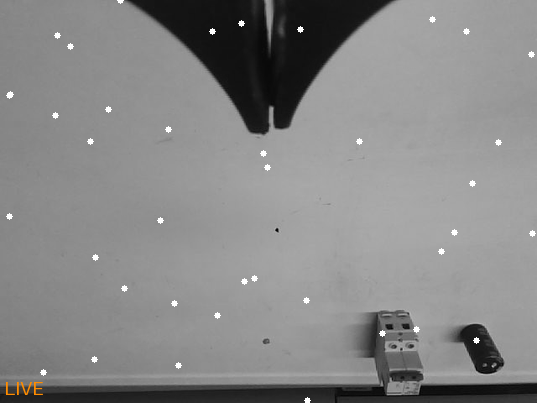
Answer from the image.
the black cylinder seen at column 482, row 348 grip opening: 1.2 inches.
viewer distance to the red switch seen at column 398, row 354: 17.3 inches.
